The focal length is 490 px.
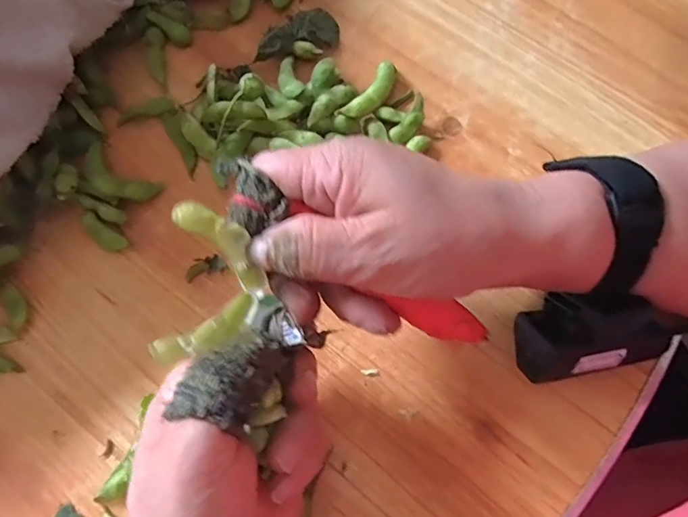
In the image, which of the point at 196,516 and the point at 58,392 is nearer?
the point at 196,516

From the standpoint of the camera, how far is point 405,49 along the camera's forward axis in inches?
12.75

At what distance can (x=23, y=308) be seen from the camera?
27.3 centimetres

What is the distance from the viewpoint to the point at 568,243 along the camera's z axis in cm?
19.4

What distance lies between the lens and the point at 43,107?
0.263 m

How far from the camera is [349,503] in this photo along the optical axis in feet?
0.811

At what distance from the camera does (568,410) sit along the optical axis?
0.855 feet

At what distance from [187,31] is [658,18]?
31.9cm

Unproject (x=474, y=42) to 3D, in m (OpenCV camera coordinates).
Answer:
(0.087, -0.144, 0.324)

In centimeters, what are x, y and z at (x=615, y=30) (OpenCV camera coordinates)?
(18.3, -15.4, 32.8)

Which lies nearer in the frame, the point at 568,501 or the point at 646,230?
the point at 646,230

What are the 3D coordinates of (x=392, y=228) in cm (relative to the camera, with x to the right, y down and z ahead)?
(1.8, -1.1, 17.8)

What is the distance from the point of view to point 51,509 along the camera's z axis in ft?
0.810

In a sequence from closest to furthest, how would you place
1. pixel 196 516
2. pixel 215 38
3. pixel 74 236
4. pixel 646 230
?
pixel 196 516 < pixel 646 230 < pixel 74 236 < pixel 215 38

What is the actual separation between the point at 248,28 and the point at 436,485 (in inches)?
11.89

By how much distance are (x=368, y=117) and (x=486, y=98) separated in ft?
0.260

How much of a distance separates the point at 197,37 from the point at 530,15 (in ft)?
0.740

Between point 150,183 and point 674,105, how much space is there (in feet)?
1.095

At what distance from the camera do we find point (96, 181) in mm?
275

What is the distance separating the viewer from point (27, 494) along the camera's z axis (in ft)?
0.820

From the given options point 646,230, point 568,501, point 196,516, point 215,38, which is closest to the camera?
point 196,516

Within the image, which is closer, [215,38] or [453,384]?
[453,384]

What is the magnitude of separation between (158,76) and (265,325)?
199 mm
